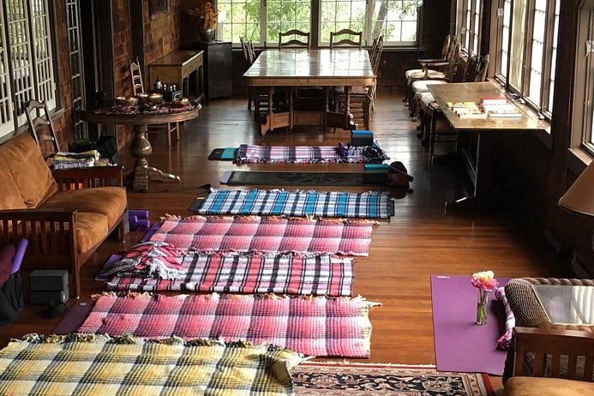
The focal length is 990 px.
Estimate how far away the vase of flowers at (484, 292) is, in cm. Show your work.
Endpoints: (479, 271), (485, 323)
Physical size: about 29.1 cm
Size in the image = sqrt((485 - 479)^2 + (323 - 271)^2) = 52 px
Distance from the camera = focal length * physical size / size in the image = 990 * 29.1 / 52 = 554.0 cm
